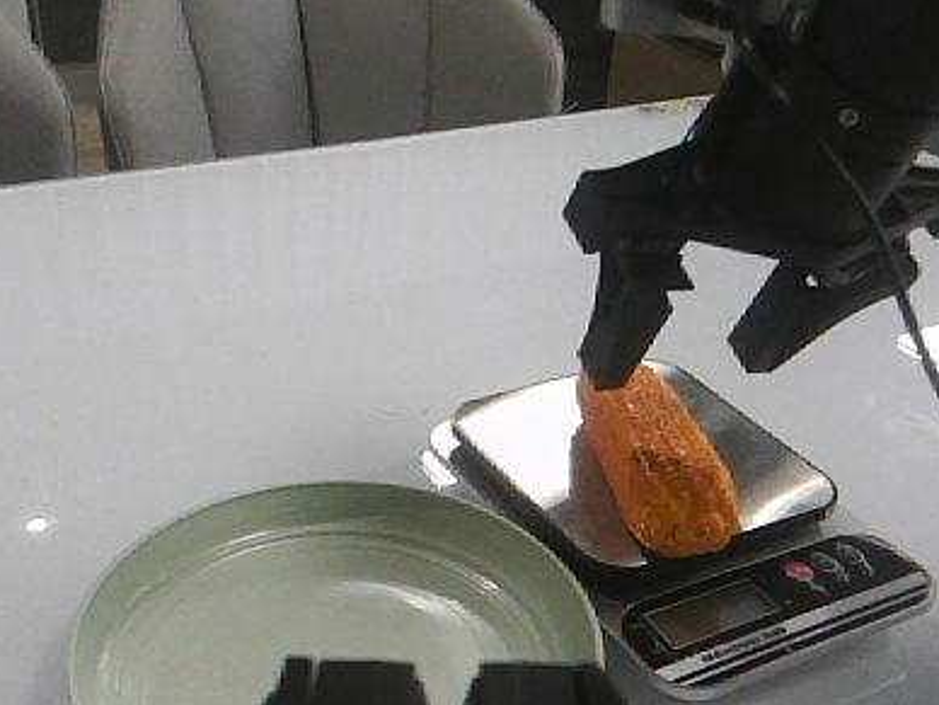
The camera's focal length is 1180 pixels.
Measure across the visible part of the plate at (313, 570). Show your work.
Actual size ≈ 19.6 cm
Edge pixels: (71, 668), (594, 617)
Size in the image = sqrt((594 - 71)^2 + (668 - 617)^2) = 525 px
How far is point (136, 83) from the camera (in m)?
1.09
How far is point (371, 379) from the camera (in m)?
0.67
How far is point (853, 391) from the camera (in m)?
0.68
